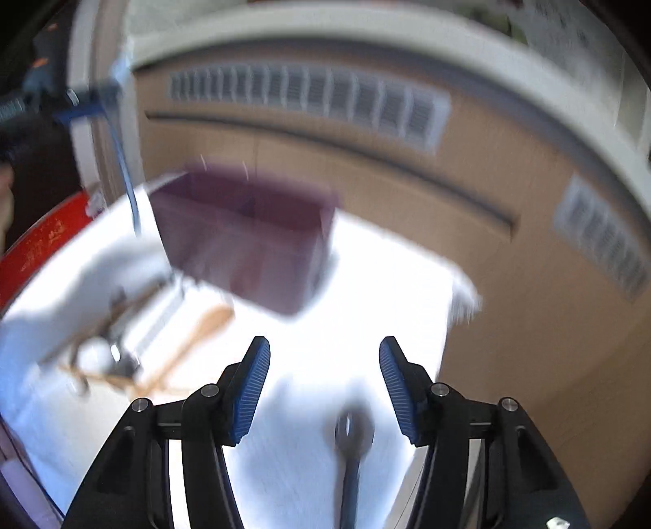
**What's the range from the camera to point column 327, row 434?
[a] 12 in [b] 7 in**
b

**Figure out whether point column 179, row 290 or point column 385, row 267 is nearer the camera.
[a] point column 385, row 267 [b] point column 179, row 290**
b

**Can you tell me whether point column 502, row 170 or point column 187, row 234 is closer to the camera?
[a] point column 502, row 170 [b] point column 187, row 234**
b

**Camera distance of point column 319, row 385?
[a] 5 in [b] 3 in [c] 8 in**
c

